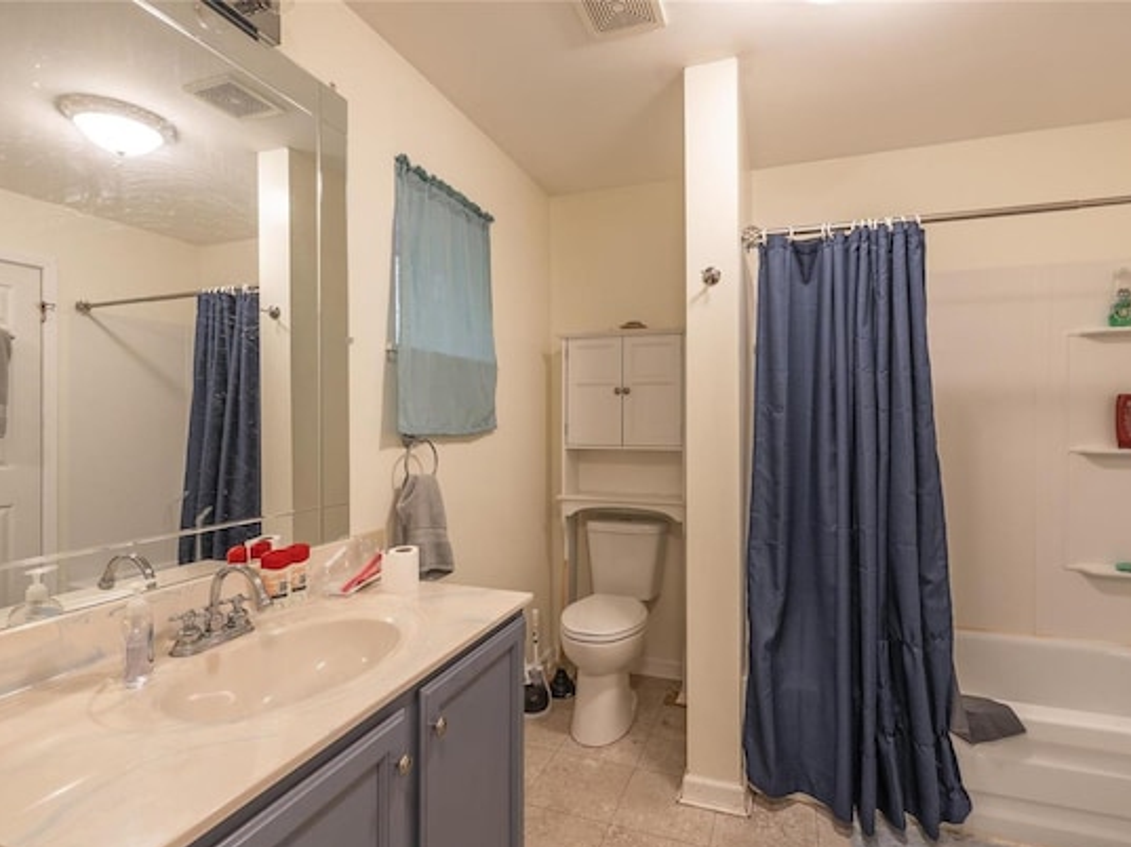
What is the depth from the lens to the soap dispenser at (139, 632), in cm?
94.8
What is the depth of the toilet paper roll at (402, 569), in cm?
142.6
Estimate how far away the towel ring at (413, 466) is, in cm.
183.5
